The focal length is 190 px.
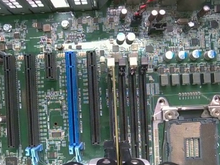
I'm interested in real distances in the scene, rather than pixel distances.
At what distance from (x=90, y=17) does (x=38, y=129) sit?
0.407 feet

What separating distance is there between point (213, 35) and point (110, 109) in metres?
0.128

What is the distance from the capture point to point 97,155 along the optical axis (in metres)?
0.188

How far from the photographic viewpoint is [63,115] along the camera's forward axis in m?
0.189

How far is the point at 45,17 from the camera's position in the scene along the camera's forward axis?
0.193m

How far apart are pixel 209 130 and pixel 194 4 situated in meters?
0.122

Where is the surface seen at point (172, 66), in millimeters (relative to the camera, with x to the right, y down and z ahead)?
(63, -16, 193)

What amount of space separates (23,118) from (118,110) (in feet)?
0.316

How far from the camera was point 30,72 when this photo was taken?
0.611 ft

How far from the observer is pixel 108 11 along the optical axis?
0.639 feet

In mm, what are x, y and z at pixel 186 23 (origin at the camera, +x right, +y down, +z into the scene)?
(77, -60, 195)

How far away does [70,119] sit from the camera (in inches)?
7.14

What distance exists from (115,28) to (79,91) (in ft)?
0.239

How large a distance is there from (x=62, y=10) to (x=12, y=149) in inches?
5.85

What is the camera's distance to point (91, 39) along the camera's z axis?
0.634ft

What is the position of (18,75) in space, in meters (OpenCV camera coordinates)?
(-0.092, -0.007, 0.190)

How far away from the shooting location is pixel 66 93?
190 mm

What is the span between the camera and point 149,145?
0.188 m
